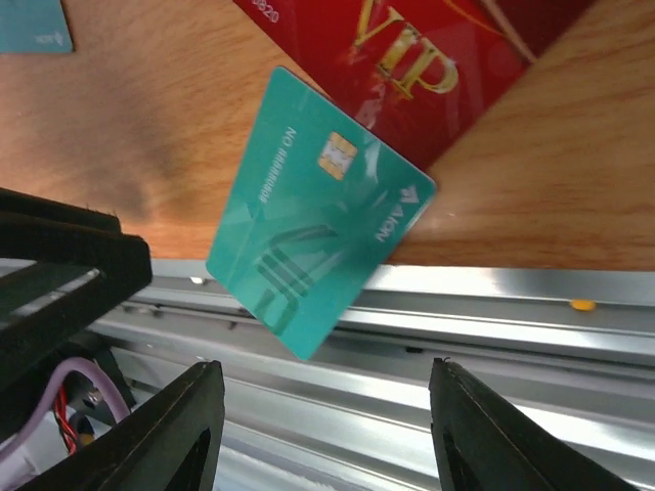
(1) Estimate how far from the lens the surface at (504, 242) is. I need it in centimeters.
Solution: It's roughly 9.4 centimeters from the lens.
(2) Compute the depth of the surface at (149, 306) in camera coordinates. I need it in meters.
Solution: Depth: 0.223 meters.
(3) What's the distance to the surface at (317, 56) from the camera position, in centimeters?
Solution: 9.9 centimeters from the camera.
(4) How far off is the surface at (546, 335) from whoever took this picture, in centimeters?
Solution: Roughly 11.0 centimeters.
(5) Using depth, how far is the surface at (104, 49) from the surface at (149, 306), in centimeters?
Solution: ~13.5 centimeters
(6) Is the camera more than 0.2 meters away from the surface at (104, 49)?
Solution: No
